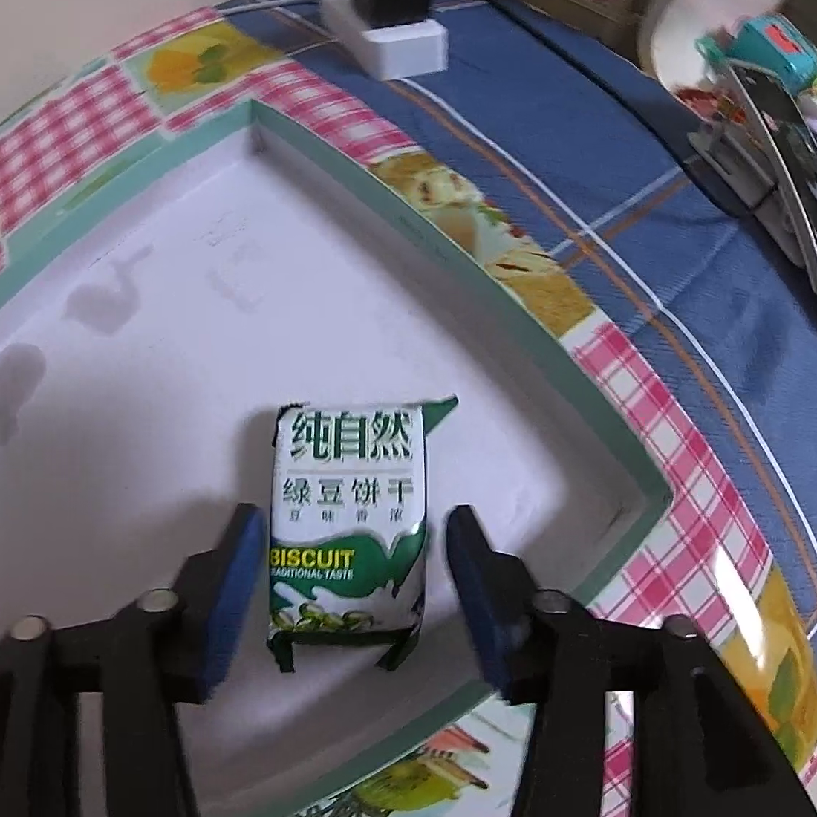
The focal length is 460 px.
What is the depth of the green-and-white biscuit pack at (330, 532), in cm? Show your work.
Actual size ≈ 4.1 cm
Edge pixels: (271, 531), (428, 536)
Apparent size = sqrt((428 - 271)^2 + (536 - 531)^2) = 157 px
Depth = focal length * actual size / apparent size = 460 * 4.1 / 157 = 12.0 cm
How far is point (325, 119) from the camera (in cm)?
21.0
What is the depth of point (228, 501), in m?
0.14
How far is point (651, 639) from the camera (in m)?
0.06
